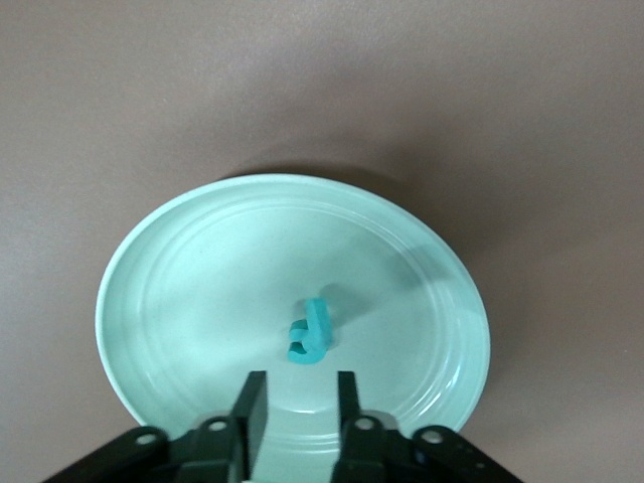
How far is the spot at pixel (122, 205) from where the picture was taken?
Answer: 0.192 m
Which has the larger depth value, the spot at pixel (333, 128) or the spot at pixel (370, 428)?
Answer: the spot at pixel (333, 128)
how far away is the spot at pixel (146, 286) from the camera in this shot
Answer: 0.198 m
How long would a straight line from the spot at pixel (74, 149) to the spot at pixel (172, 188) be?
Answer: 0.048 m
